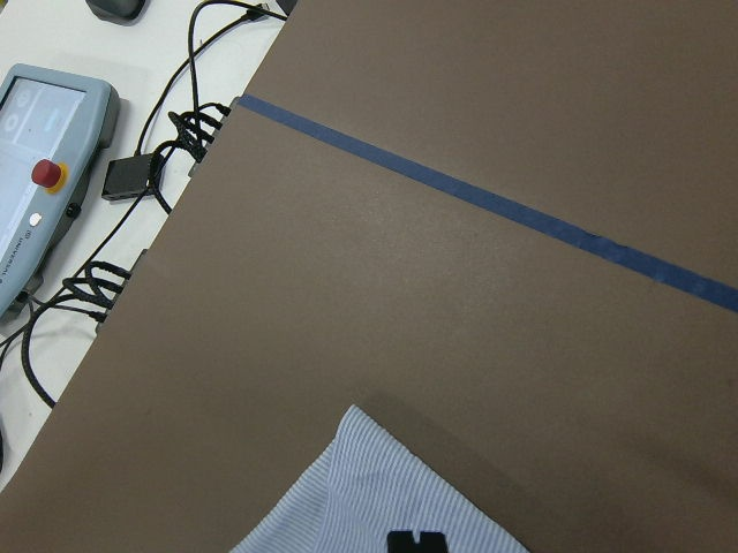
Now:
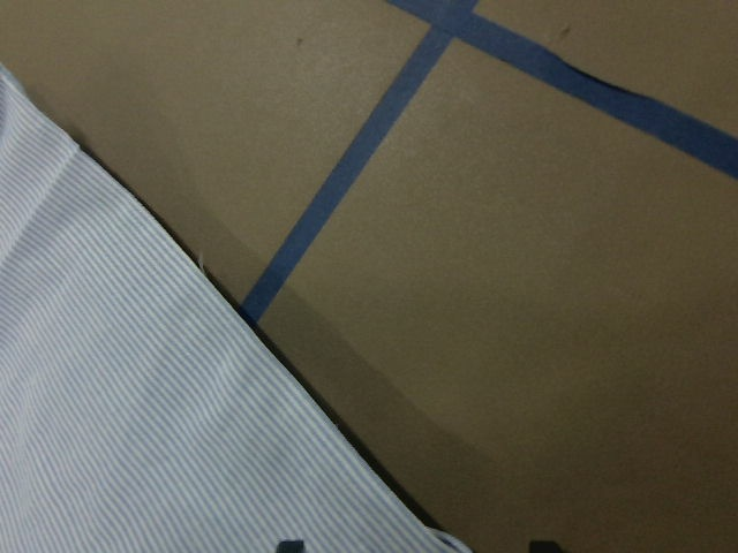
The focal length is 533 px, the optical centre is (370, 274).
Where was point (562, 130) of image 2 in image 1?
out of view
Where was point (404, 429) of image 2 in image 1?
out of view
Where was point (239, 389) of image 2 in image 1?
out of view
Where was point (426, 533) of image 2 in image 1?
out of view
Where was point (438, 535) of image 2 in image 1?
out of view
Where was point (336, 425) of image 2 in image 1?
out of view
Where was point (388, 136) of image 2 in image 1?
out of view
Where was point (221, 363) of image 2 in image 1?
out of view
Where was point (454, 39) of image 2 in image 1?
out of view
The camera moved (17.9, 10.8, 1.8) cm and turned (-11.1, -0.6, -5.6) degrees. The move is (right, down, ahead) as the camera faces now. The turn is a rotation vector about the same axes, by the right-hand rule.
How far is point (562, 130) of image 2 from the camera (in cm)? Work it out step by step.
Match in image 1: out of view, so can't triangulate
Depth by eye ≈ 16.7 cm
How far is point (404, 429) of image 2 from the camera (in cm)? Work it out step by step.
Match in image 1: out of view, so can't triangulate
Depth by eye ≈ 17.1 cm
